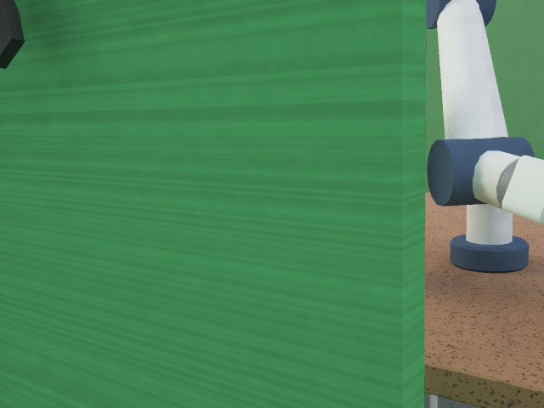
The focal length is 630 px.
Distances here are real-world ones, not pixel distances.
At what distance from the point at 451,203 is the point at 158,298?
0.517 m

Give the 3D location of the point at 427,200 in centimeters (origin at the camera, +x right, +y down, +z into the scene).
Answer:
(36.9, -0.9, 148.5)

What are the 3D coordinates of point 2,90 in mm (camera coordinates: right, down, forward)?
(-154, -65, 361)

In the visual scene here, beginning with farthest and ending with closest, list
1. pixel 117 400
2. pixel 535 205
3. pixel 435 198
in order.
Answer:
pixel 435 198 > pixel 535 205 > pixel 117 400

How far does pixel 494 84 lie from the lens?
2.899ft

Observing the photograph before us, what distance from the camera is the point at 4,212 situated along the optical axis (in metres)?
0.378

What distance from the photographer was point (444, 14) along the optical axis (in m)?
0.906

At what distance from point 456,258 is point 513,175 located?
0.908ft

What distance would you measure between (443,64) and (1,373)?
678mm

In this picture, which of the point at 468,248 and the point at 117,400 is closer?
the point at 117,400

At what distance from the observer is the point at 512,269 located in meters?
0.844

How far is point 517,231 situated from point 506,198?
20.67 inches

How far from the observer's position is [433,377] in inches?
22.18

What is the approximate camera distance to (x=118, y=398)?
336mm

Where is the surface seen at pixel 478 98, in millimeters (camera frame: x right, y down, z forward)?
(261, -133, 791)

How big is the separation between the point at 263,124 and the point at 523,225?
1.018 m

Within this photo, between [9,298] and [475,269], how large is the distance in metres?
0.639

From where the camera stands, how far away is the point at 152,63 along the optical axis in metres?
0.284

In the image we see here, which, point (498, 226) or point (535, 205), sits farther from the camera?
point (498, 226)

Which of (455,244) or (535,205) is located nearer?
(535,205)

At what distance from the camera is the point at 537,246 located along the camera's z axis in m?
0.993

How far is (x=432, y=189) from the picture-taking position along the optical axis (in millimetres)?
782

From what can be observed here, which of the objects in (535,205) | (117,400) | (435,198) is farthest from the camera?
(435,198)
